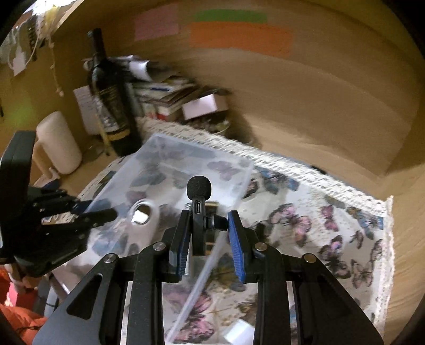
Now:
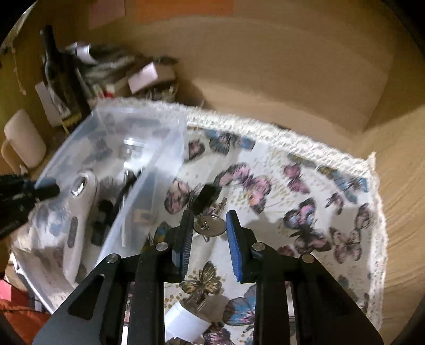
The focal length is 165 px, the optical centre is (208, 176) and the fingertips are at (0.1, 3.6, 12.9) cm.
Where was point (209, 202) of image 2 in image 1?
[263, 238]
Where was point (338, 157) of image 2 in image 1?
[363, 198]
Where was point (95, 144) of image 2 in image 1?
[146, 167]
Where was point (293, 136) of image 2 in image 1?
[330, 180]
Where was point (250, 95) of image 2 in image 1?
[295, 136]
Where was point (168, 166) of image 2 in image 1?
[227, 200]
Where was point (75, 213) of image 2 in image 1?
[135, 240]
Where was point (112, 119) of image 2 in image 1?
[169, 145]
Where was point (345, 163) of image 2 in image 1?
[368, 204]
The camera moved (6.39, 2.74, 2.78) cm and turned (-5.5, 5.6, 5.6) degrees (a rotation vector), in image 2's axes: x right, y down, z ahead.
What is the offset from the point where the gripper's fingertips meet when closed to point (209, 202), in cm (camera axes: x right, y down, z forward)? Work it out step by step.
In image 1: (263, 238)
Lens distortion: too large to triangulate
Depth ≈ 19.9 cm
Right of the camera ≈ 0.1 cm
Down from the camera ≈ 3.3 cm
Offset = (right, down, depth) − fingertips = (0.1, 3.3, 19.9) − (0.1, 3.6, 12.9) = (0.0, -0.3, 7.0) cm
Would the fingertips close on that exact spot? no
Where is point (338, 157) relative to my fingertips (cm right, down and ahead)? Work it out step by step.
In image 1: (363, 198)
Lens distortion: too large to triangulate
Depth ≈ 22.3 cm
Right of the camera ≈ 23.2 cm
Down from the camera ≈ -3.4 cm
Offset = (right, down, depth) − fingertips = (23.2, -3.4, 22.3) − (0.1, 3.6, 12.9) = (23.1, -7.0, 9.4) cm
Would the fingertips close on that exact spot? no
